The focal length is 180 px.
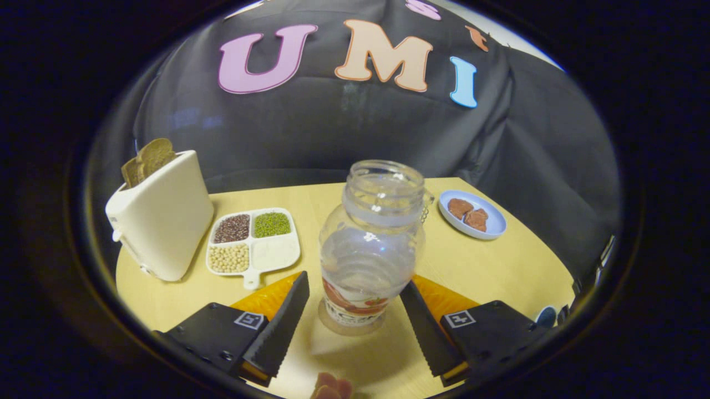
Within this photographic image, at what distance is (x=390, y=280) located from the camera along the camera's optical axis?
0.088m

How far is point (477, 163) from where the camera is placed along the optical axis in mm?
732

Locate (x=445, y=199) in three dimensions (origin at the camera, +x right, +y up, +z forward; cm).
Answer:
(22.6, 2.3, 44.1)

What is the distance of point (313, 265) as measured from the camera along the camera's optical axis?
0.242 meters

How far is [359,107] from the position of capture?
0.467 m

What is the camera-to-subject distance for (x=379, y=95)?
0.456m

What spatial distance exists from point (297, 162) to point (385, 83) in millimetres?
400

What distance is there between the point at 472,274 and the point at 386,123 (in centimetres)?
53.2

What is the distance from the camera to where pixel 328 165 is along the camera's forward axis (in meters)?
0.556

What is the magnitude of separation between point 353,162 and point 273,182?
0.889 ft

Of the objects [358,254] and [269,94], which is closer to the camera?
[358,254]

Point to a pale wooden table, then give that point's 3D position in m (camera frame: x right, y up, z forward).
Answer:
(488, 266), at (0.253, -0.135, 0.274)

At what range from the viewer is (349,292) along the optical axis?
0.095 m

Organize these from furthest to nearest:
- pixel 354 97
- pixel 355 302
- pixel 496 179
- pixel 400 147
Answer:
pixel 496 179 > pixel 400 147 > pixel 354 97 > pixel 355 302

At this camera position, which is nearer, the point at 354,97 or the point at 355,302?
the point at 355,302

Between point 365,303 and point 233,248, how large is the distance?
233 millimetres

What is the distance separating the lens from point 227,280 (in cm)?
18.7

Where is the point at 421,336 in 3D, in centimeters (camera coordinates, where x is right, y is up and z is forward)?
(3.7, -8.8, 7.6)

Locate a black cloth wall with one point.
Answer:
(333, 127)
